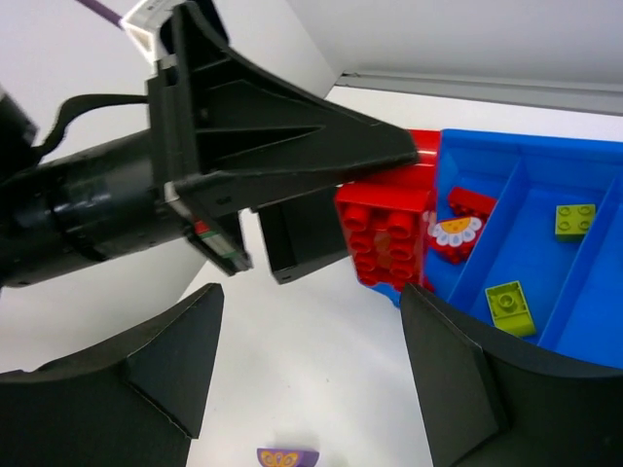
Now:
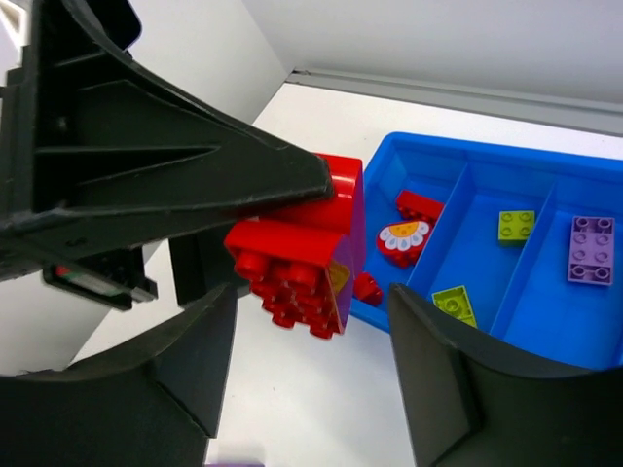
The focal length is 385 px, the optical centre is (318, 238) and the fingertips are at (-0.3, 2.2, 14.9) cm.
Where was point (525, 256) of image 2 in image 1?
[584, 250]
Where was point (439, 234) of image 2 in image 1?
[492, 230]
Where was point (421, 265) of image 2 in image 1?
[473, 260]
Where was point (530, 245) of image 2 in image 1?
[589, 240]
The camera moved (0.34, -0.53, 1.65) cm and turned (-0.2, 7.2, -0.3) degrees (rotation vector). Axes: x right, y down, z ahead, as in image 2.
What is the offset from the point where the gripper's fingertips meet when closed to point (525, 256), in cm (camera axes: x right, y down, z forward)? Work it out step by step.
In image 1: (584, 250)
Lens distortion: small
Without the rotation = (584, 250) rotated by (0.2, -7.2, 0.3) degrees = (518, 249)
Shift in x = 518 − 525 = -7 px, too small to triangulate
Estimated depth ≈ 32.4 cm
Right of the camera ≈ 17.6 cm
Down from the camera ≈ 1.5 cm
Offset = (right, down, depth) − fingertips = (17.6, 1.5, 32.4) − (-0.3, 2.2, 14.9) = (17.9, -0.7, 17.5) cm
Between the fingers? no
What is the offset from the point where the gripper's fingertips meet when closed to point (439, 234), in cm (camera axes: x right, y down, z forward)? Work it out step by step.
In image 1: (492, 230)
Lens distortion: small
Without the rotation = (492, 230) rotated by (0.2, -7.2, 0.3) degrees = (437, 230)
Shift in y = 230 − 234 = -4 px, too small to triangulate
Estimated depth ≈ 38.1 cm
Right of the camera = (x − centre x) × depth ÷ focal length = (439 − 318) × 38.1 ÷ 385 = 12.0 cm
Down from the camera = (y − centre y) × depth ÷ focal length = (234 − 238) × 38.1 ÷ 385 = -0.4 cm
Offset = (right, down, depth) − fingertips = (12.0, -0.4, 38.1) − (-0.3, 2.2, 14.9) = (12.3, -2.6, 23.2) cm
Between the fingers? no
